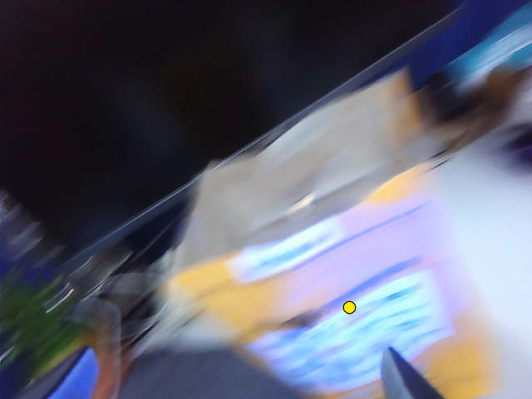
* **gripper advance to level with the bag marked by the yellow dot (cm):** 11
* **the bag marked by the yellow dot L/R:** right
